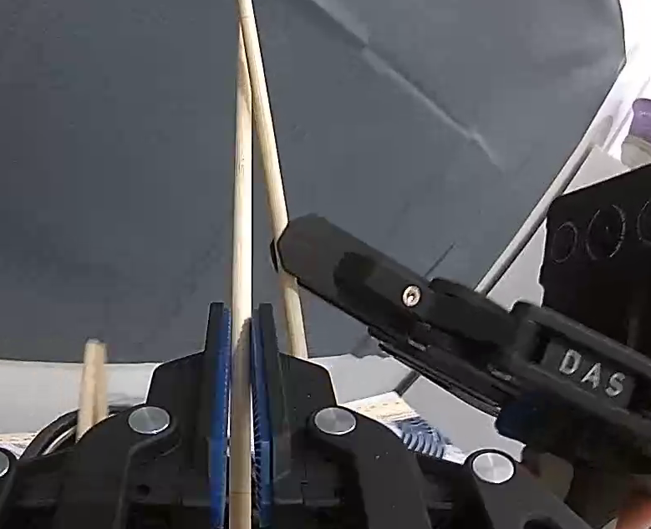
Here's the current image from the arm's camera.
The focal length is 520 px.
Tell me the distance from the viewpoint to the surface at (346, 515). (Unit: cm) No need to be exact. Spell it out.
Seven centimetres.
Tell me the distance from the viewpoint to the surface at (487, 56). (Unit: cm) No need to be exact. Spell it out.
Forty-two centimetres.
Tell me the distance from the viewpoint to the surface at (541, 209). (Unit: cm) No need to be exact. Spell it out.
Eighty-five centimetres.
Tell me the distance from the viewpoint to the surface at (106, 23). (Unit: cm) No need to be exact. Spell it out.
Twenty centimetres.
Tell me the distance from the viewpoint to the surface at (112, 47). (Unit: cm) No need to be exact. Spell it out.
Twenty-one centimetres.
